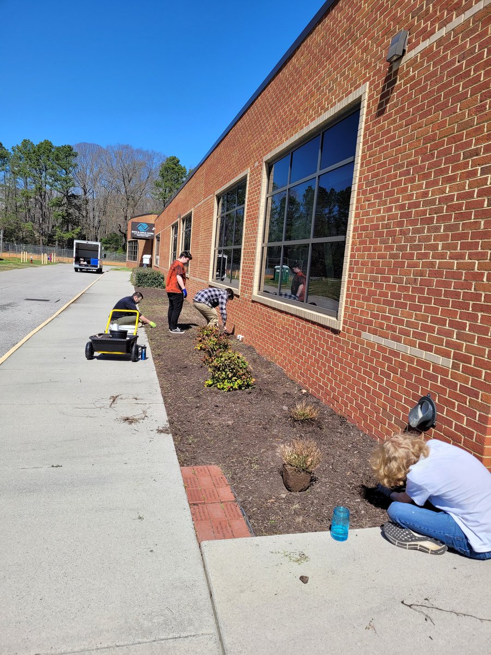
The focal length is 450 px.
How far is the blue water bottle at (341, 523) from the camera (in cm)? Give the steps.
Edges: (342, 506), (338, 541)
Physical span ≈ 23.1 cm
Apparent span = √((342 − 338)² + (541 − 506)²) = 35 px
Distance = focal length × physical span ÷ apparent span = 450 × 23.1 ÷ 35 = 297.0 cm
